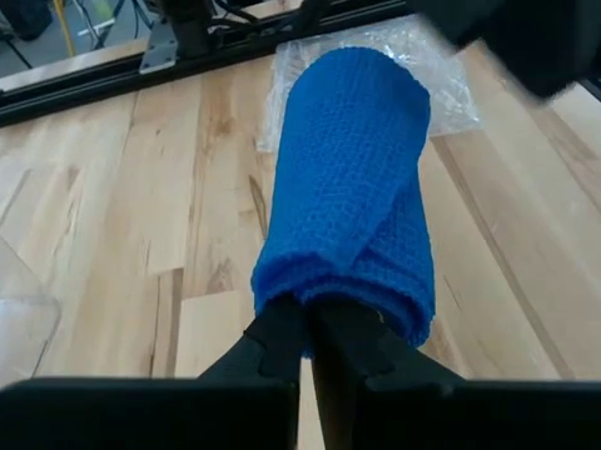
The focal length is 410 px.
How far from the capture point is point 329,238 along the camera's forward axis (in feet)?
0.31

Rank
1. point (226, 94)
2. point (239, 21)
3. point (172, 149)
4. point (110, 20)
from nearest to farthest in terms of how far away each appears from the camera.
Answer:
point (172, 149), point (226, 94), point (239, 21), point (110, 20)

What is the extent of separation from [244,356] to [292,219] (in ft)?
0.15

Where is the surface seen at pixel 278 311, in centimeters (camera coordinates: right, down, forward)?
(-0.5, 1.8, 8.2)

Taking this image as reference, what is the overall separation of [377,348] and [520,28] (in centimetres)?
9.5

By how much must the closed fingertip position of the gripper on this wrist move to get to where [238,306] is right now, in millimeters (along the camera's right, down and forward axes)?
(-47, 40, 183)

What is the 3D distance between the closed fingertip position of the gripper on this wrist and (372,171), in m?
0.04

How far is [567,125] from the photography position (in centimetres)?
35.3

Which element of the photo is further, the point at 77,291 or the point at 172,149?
the point at 172,149

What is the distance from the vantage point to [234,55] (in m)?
0.53

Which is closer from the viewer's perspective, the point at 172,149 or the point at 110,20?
the point at 172,149

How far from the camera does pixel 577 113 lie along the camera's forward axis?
1.183ft

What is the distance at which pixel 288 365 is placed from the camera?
61mm

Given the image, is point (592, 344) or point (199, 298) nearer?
point (592, 344)

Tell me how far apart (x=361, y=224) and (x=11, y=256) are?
0.30m

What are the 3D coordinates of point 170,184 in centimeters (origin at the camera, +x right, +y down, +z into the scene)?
(-13.1, -4.1, 39.9)

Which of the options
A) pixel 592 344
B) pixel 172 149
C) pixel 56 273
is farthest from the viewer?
pixel 172 149

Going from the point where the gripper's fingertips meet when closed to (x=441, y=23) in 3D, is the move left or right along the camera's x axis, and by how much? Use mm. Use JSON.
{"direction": "right", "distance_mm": 32}

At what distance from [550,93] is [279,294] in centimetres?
8.0

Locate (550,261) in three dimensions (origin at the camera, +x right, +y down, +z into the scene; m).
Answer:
(0.161, 0.024, 0.275)

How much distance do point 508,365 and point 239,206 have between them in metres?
0.23

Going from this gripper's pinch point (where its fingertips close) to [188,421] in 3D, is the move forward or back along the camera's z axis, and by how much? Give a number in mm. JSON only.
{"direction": "back", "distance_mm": 76}

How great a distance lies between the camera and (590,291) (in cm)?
25.8

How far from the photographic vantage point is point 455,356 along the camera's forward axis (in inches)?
9.66

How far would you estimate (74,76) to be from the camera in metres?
0.58

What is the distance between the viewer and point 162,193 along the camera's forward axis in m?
0.39

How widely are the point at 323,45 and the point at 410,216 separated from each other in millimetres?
455
